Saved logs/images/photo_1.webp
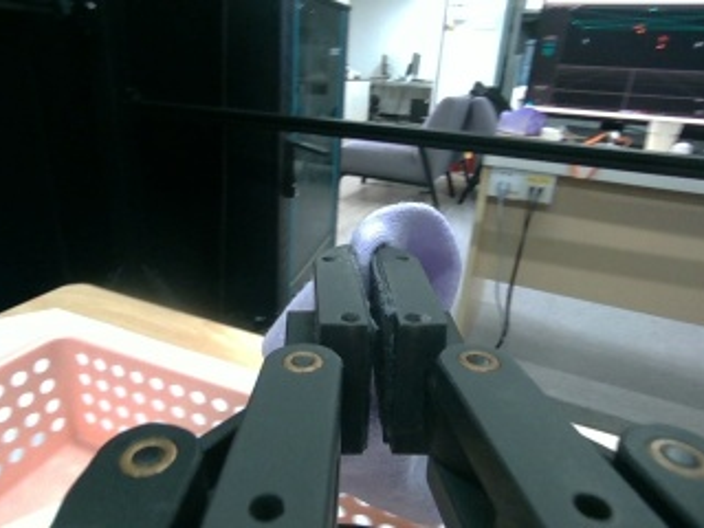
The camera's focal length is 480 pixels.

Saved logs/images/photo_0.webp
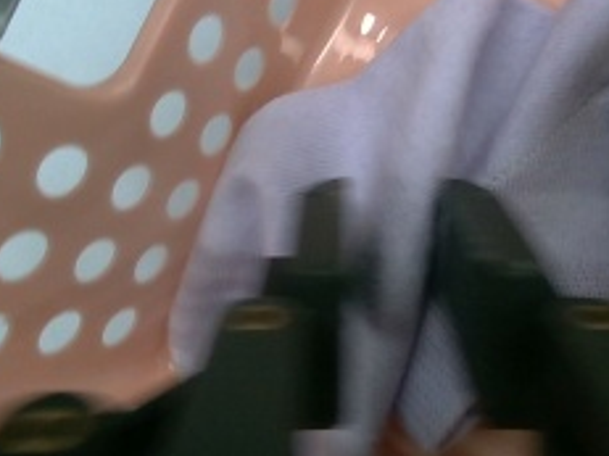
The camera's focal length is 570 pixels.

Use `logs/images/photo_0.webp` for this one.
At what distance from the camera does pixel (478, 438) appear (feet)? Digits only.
0.3
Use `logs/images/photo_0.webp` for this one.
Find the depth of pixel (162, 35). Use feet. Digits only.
0.3
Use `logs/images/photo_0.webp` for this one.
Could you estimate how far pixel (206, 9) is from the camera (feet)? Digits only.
0.3
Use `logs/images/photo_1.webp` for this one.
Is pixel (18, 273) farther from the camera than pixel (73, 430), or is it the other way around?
pixel (18, 273)
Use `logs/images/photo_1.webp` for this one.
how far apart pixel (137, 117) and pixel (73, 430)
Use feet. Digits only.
4.0
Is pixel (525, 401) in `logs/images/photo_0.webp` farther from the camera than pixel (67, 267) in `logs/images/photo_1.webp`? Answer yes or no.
no
